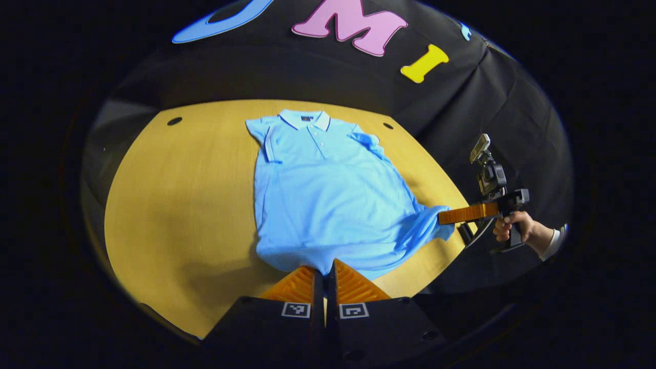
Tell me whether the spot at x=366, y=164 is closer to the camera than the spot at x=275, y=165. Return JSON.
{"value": false}

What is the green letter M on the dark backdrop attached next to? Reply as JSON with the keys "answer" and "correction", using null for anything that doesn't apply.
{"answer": "a yellow letter I", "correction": "The letter M is pink, not green."}

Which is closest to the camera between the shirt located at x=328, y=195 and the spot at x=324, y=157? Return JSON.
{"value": "shirt located at x=328, y=195"}

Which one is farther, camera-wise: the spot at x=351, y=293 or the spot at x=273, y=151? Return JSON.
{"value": "spot at x=273, y=151"}

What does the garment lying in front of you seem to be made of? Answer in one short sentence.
It seems to be made of soft woven or knitted fabric.

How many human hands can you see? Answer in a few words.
Just one hand.

